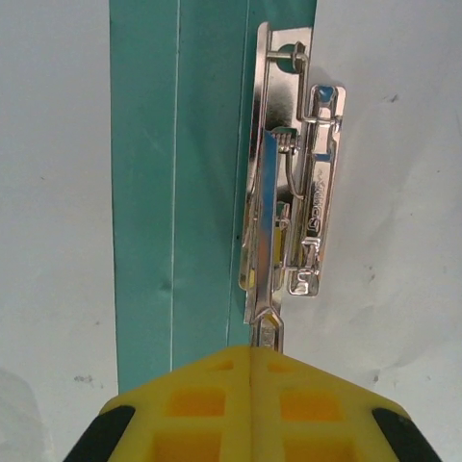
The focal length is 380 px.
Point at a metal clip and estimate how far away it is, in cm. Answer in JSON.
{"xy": [295, 124], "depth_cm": 11.3}
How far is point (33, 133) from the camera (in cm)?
11.4
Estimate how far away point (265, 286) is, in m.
0.113
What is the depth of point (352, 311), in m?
0.134
